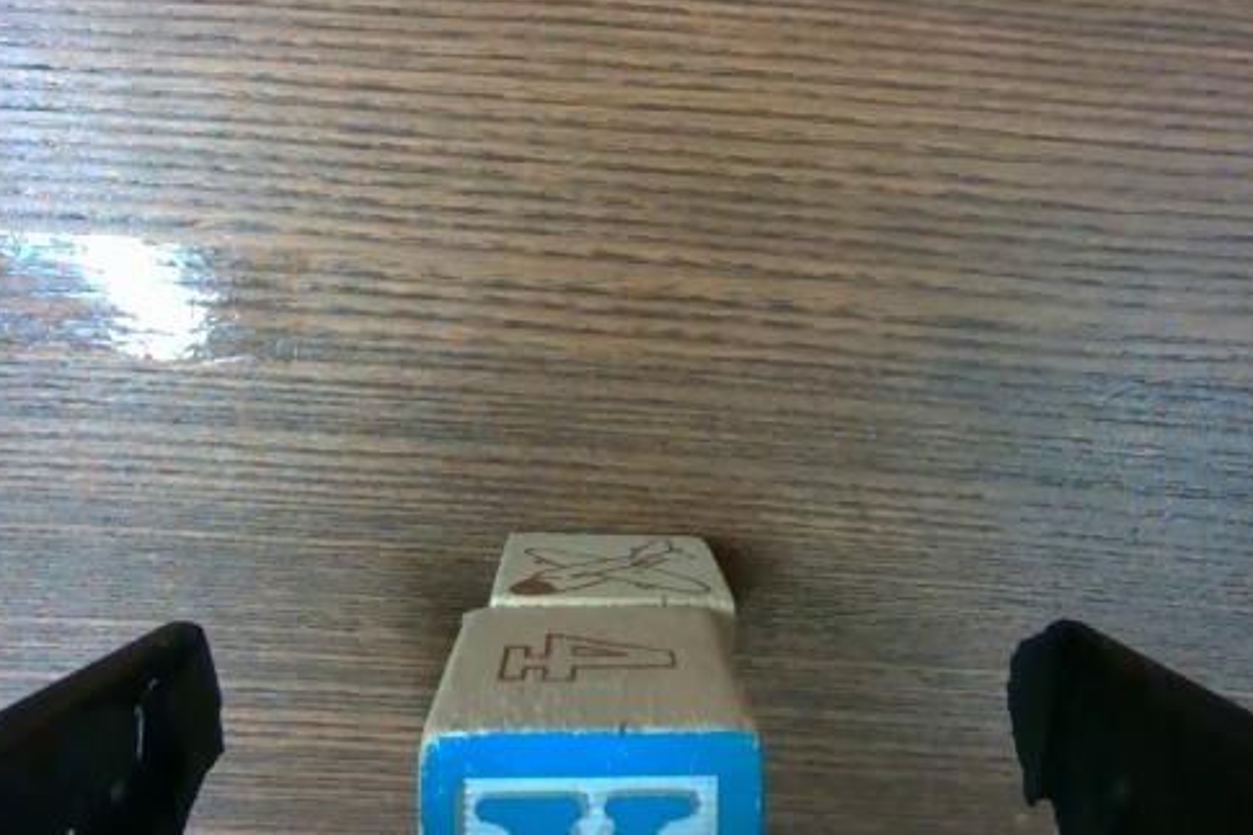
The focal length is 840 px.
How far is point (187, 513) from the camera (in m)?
0.129
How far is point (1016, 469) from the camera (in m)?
0.134
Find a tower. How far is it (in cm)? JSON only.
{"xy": [587, 712], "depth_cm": 8.0}
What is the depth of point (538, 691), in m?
0.084
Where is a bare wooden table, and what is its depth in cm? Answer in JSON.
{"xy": [629, 213], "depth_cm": 12.9}
